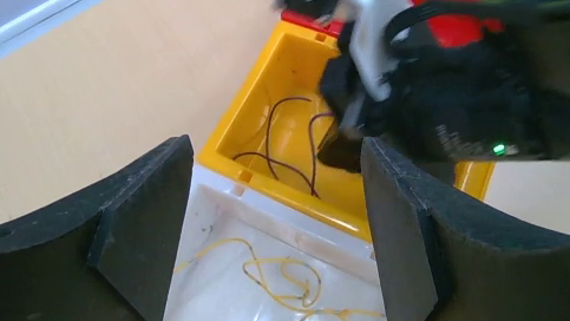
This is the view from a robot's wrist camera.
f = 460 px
Operator: For the yellow plastic bin at (296, 53), what's the left/right correction for the gripper? Answer in inches.
Robot: 0.3 inches right
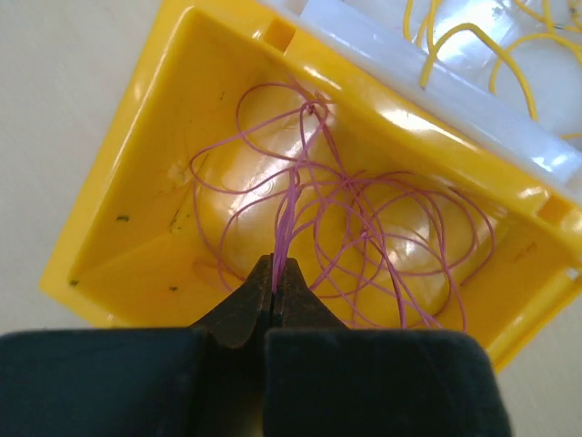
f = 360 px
Operator: For the yellow bin at (130, 264), what's the left/right correction for the gripper?
A: 2.5 inches right
B: 2.5 inches left
Robot: B
